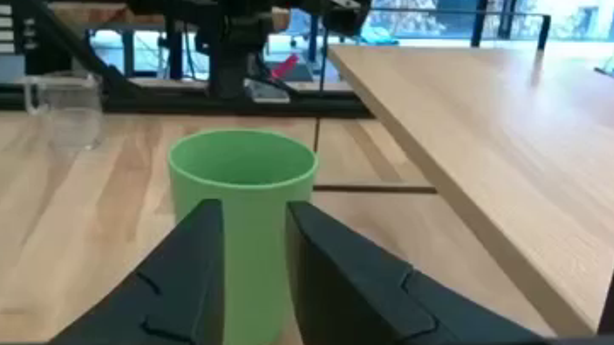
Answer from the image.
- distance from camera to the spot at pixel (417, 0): 182.7 inches
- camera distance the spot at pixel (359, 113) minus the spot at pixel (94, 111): 6.1 inches
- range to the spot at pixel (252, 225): 11.6 inches
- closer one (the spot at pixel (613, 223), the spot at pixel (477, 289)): the spot at pixel (613, 223)
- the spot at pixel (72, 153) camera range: 23.4 inches
